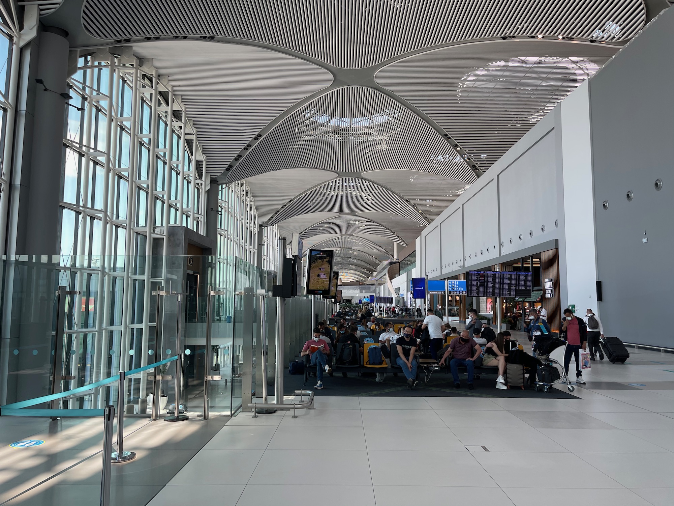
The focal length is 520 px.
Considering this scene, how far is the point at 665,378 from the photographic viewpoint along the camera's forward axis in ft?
31.6

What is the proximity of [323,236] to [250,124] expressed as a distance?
39.2m

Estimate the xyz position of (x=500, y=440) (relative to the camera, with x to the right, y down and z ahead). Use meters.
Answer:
(1.70, 1.95, 5.45)

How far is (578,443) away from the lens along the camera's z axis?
209 inches

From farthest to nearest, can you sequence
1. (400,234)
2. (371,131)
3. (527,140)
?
(400,234)
(371,131)
(527,140)

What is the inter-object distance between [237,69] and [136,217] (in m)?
5.97

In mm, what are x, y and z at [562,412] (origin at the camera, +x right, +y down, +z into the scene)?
(2991, 2110, 6945)

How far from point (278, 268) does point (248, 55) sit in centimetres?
1059

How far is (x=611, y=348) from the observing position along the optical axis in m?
12.0

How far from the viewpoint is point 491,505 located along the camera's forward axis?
365 cm

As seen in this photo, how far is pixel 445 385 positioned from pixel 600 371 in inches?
152

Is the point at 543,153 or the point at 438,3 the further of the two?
the point at 543,153

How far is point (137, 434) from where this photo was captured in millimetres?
4656

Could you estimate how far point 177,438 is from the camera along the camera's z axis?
5059 millimetres

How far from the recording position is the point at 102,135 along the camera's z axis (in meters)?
12.4

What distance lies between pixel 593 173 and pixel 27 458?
50.7ft

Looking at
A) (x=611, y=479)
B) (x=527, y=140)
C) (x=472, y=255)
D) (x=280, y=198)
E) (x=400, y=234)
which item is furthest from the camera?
(x=400, y=234)

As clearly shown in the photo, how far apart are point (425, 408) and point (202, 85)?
47.0ft

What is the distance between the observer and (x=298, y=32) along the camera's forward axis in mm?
14695

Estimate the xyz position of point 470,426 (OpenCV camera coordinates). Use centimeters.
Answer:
(156, 202, 612)

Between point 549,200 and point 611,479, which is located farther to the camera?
point 549,200

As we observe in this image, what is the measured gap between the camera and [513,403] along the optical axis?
7605mm

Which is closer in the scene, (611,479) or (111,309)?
(611,479)
